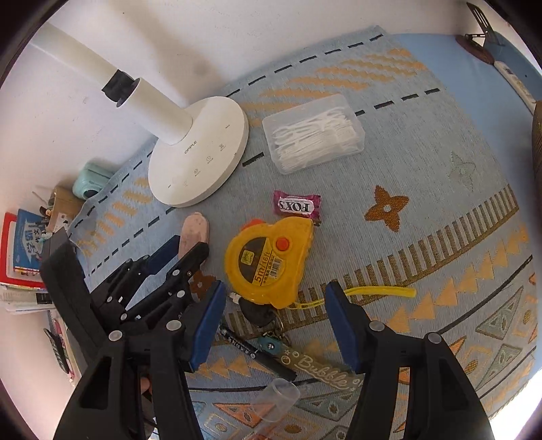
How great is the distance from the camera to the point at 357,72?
0.619 ft

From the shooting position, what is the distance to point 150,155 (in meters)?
0.28

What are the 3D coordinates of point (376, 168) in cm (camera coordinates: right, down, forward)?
(9.3, -5.8, 17.0)

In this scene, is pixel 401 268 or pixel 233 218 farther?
pixel 233 218

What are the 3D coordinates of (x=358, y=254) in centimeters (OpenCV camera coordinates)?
(7.0, 1.9, 16.6)

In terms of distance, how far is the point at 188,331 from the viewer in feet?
0.24

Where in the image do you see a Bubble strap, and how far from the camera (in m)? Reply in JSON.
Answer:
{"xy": [314, 367], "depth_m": 0.145}

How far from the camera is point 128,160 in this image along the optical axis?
0.30m

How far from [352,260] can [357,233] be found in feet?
0.08

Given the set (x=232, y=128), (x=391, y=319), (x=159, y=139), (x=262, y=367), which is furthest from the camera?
(x=159, y=139)

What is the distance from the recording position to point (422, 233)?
149 millimetres

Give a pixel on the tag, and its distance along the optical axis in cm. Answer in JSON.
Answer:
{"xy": [194, 226], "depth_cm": 21.1}

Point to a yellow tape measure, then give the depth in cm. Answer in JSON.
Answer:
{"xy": [271, 260], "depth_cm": 15.7}

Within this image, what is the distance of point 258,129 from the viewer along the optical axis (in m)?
0.22

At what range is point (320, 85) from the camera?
20.1 centimetres

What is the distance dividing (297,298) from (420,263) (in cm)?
11.4

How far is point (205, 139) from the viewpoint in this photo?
0.723 feet

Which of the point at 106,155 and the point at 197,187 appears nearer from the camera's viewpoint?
the point at 197,187

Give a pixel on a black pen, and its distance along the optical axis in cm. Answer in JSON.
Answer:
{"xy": [250, 348], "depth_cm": 17.1}

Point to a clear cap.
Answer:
(274, 399)

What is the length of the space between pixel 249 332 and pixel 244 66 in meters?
0.34

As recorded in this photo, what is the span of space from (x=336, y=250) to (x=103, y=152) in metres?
0.40
